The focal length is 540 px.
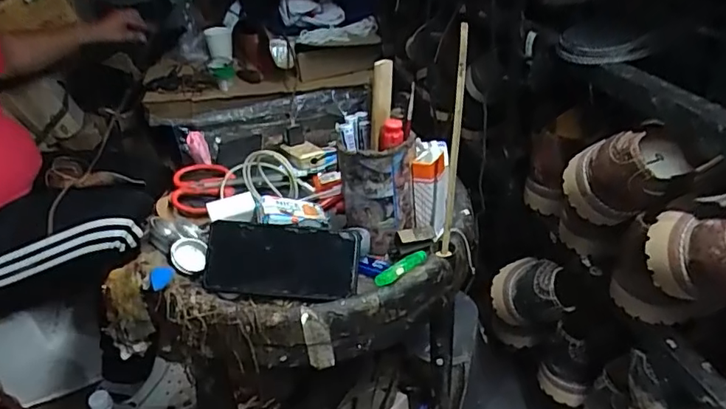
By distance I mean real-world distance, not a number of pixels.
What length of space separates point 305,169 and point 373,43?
668 mm

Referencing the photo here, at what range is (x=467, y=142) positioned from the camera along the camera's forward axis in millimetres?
877

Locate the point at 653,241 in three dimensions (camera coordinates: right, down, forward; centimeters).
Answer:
(26.3, 3.3, 49.1)

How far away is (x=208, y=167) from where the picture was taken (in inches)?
29.20

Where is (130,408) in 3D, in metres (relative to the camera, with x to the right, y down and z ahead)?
(-0.457, 0.401, 1.067)

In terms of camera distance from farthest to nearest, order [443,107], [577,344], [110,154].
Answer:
1. [110,154]
2. [443,107]
3. [577,344]

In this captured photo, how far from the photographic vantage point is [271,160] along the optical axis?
717 millimetres

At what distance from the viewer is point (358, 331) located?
0.544 m

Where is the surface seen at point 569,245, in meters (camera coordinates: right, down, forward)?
(0.250, 0.050, 0.659)

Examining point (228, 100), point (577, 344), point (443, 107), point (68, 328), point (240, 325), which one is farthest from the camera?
point (228, 100)

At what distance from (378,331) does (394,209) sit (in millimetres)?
133

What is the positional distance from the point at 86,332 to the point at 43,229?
0.886 feet

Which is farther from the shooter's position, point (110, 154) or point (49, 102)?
point (110, 154)

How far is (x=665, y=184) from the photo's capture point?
482 millimetres

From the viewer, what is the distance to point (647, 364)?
0.558m

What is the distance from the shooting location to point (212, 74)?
53.07 inches

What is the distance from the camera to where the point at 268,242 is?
577 millimetres

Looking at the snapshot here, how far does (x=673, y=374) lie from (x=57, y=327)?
3.522ft

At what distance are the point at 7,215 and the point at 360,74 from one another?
0.796 metres

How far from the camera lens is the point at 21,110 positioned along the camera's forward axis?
1.329m

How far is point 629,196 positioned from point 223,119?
98.1cm

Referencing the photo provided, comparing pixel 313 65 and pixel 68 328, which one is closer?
pixel 68 328

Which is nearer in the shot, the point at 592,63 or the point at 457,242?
the point at 592,63
